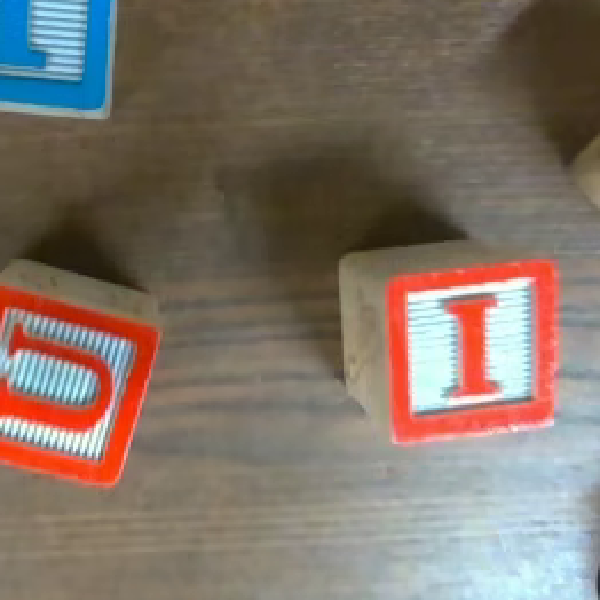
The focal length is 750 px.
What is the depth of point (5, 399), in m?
0.125
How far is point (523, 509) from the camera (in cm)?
17.0
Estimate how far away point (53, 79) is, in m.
0.115
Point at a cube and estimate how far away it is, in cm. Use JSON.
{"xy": [450, 305], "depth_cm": 12.7}
